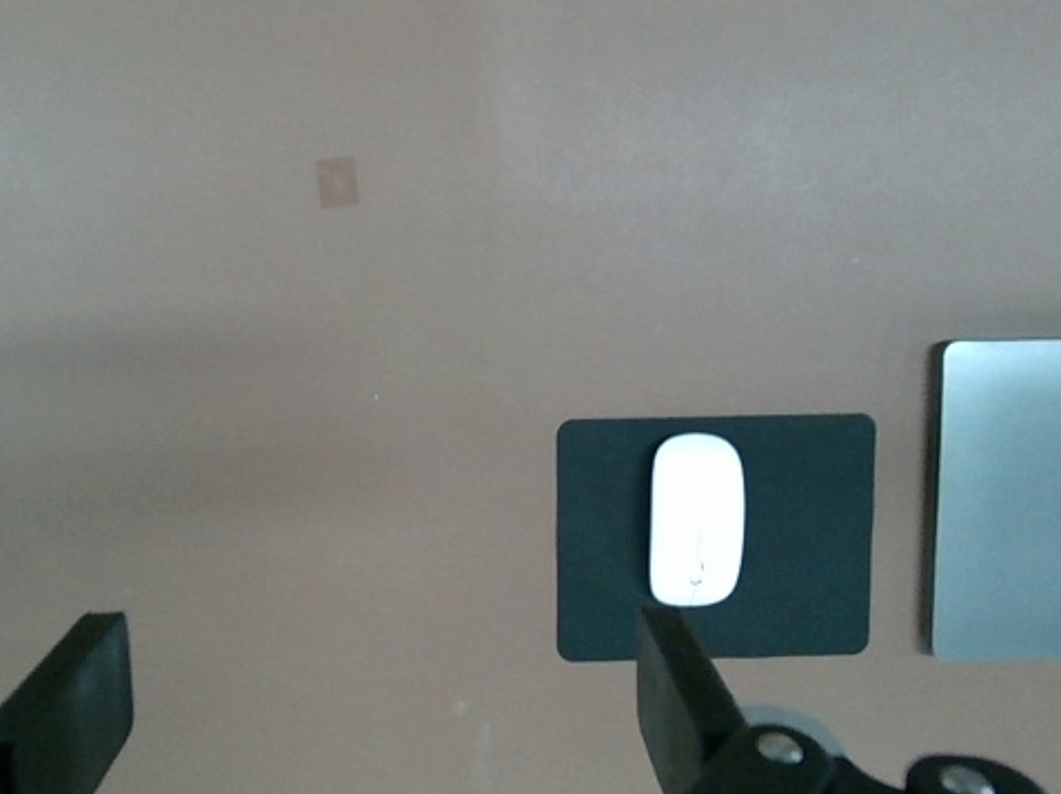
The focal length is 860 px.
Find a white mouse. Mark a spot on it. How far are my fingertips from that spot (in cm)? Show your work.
Where the fingertips would meet: pixel (388, 625), depth ~ 16.4 cm
White mouse: pixel (698, 484), depth ~ 54.8 cm
Forward = object depth - fingertip depth = 54.8 - 16.4 = 38.4 cm
Right of the fingertips ~ 17.4 cm
Down from the fingertips ~ 5.6 cm
Total distance = sqrt(forward**2 + right**2 + down**2) = sqrt(38.4**2 + 17.4**2 + 5.6**2) = 42.5 cm
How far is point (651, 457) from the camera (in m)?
0.557
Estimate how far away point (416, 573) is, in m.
0.561
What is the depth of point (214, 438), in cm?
55.1
